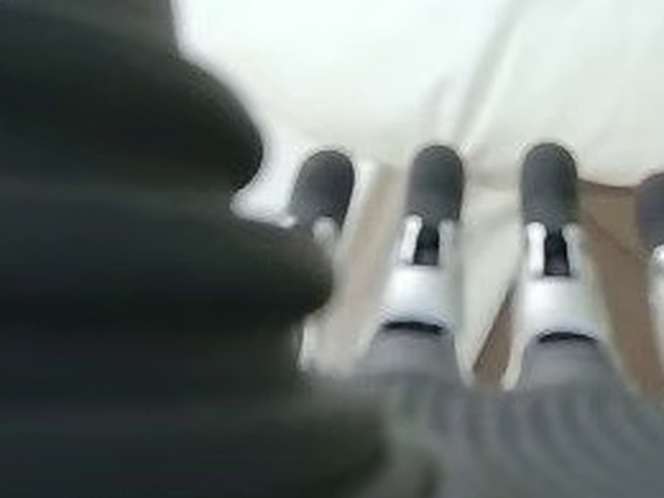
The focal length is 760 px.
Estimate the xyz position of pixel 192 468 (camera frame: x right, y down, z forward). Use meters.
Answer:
(-0.009, 0.015, 0.055)

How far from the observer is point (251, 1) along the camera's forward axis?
16.57 inches

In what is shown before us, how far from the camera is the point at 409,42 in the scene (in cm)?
36.4

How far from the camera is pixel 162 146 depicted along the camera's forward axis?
0.07 metres

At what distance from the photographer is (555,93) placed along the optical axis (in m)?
0.35

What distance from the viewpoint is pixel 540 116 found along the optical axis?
354 mm

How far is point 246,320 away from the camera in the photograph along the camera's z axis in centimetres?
6.3

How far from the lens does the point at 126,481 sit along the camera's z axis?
52 mm

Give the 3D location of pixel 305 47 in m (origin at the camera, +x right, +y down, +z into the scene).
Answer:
(-0.016, -0.110, 0.406)

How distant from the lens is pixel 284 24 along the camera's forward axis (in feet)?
1.34

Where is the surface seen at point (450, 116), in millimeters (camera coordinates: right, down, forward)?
(58, -67, 373)

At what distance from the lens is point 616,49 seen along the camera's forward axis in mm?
327
